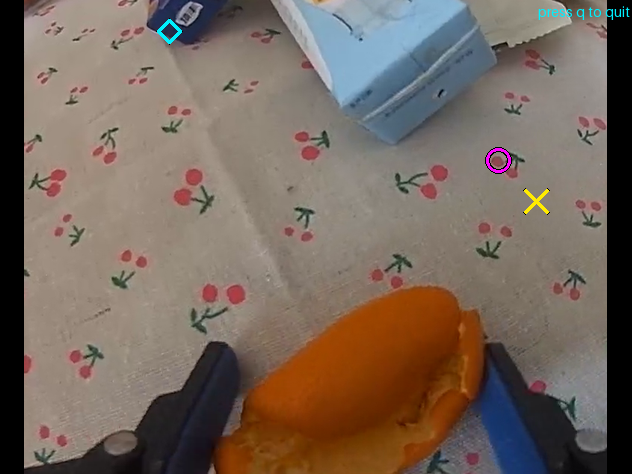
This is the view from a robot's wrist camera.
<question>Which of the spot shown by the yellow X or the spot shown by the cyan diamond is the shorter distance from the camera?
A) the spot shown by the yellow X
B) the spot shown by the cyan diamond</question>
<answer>A</answer>
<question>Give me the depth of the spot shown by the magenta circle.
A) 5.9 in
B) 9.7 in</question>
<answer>A</answer>
